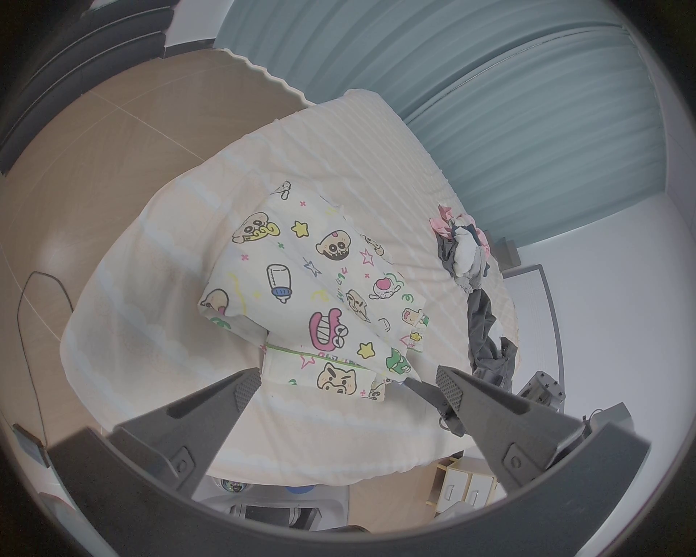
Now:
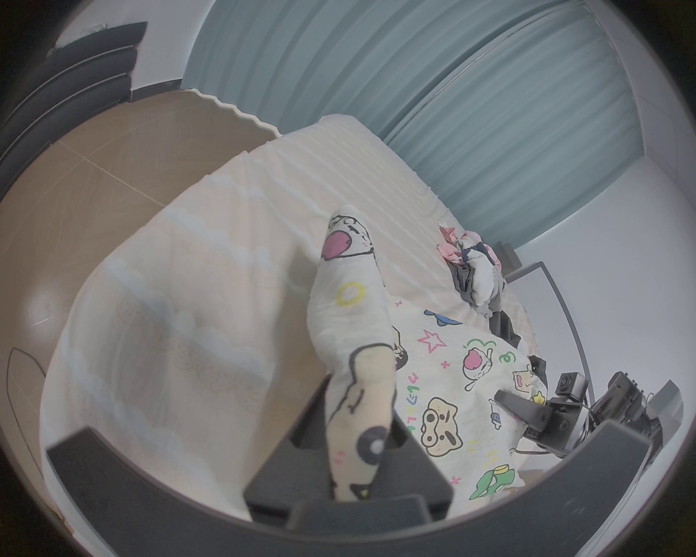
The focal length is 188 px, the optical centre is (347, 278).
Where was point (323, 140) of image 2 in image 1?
[342, 114]
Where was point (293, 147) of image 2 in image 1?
[315, 117]
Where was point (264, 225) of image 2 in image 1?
[289, 171]
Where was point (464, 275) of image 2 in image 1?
[447, 246]
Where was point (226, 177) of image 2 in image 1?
[265, 135]
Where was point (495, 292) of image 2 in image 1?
[476, 269]
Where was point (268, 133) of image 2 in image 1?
[295, 97]
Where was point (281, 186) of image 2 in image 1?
[303, 147]
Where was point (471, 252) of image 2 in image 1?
[459, 229]
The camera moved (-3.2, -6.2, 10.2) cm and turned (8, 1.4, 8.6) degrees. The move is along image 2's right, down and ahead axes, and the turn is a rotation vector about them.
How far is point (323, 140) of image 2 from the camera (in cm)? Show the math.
Same point in image 1: (342, 114)
Lens distortion: too large to triangulate
Estimated depth ≈ 42.9 cm
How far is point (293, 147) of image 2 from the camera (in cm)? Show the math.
Same point in image 1: (315, 117)
Lens distortion: too large to triangulate
Estimated depth ≈ 32.6 cm
